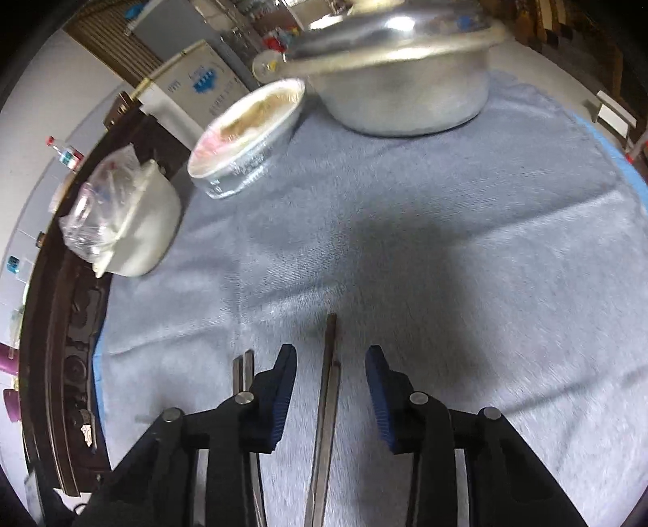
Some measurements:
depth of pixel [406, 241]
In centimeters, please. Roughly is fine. I'd say 16 centimeters.
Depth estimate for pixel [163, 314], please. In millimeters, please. Maybe 248 millimeters.
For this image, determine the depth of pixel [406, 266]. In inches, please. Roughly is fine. I'd say 6 inches.
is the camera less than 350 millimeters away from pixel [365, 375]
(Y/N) Y
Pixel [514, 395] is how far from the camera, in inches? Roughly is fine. I'd say 4 inches.
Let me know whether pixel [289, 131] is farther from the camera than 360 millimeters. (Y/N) N
